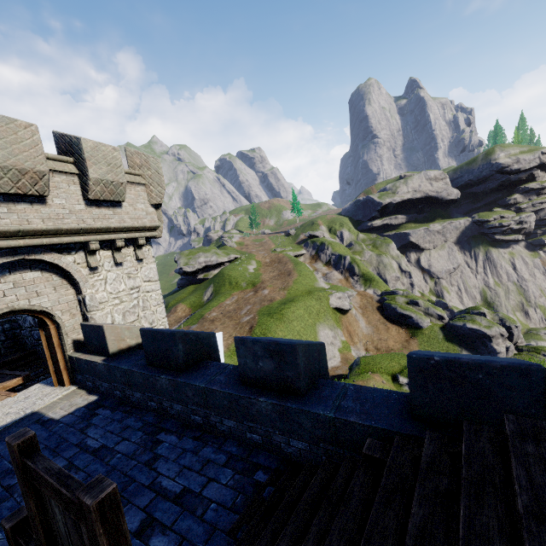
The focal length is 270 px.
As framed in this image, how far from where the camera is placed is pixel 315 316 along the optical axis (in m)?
35.1

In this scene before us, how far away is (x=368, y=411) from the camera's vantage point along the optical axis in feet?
13.4

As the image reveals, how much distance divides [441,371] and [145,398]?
6.46 m

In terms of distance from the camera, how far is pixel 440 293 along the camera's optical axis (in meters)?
62.2

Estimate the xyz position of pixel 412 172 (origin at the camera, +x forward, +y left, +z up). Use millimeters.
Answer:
(72875, -37235, 26759)

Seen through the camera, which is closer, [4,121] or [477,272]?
[4,121]

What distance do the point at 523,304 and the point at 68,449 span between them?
80623 mm

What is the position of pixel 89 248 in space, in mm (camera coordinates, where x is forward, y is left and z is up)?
(8930, 6014, 795)

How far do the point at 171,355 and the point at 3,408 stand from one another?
5973 mm

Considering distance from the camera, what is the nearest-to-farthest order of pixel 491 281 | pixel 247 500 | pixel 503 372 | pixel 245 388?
pixel 503 372 < pixel 247 500 < pixel 245 388 < pixel 491 281

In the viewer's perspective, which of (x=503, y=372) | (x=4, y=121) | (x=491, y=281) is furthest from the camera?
(x=491, y=281)

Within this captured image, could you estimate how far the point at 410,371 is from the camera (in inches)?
144

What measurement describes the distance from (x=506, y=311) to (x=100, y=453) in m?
76.5

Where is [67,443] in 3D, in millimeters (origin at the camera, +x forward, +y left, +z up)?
(5969, 4486, -3721)

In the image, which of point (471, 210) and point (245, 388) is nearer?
point (245, 388)

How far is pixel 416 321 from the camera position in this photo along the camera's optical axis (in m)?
36.6

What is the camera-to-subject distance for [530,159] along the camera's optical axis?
60.9 metres

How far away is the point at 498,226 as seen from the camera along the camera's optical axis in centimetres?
6253

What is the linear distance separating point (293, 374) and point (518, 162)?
272ft

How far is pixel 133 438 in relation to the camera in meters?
5.79

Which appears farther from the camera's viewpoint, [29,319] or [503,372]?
[29,319]

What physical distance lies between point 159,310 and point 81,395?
14.4 feet

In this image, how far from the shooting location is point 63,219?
8078 mm
